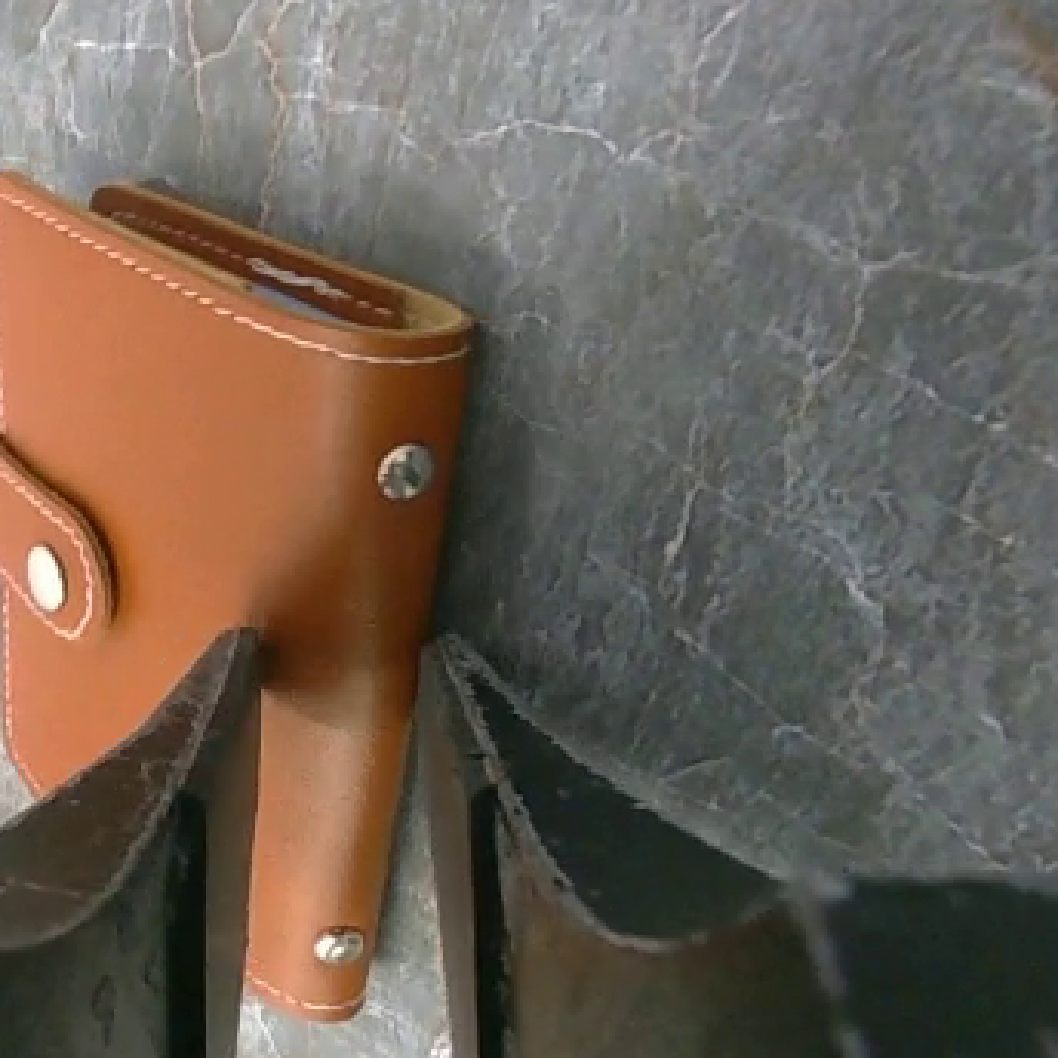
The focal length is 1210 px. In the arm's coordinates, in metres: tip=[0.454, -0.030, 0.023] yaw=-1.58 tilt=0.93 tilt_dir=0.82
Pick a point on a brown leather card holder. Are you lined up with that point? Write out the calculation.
Brown leather card holder: at (229, 407)
Going straight down, the gripper lands at: (340, 663)
Error right in the image: about -0.005 m
Error up in the image: about 0.033 m
Image right, in the arm's axes = (cos(yaw), sin(yaw)) = (cos(-1.58), sin(-1.58)) = (-0.009, -1.000)
Image up, in the arm's axes = (-sin(yaw), cos(yaw)) = (1.000, -0.009)
Move = error right * image right + error up * image up = -0.005 * (-0.009, -1.000) + 0.033 * (1.000, -0.009) = (0.033, 0.005) m
Goal = tip + move = (0.454, -0.030) + (0.033, 0.005) = (0.487, -0.025) m
Distance to move = sqrt(0.033^2 + 0.005^2) = 0.033 m
Lined up (within 0.02 m)? 0.033 >= 0.02, so no
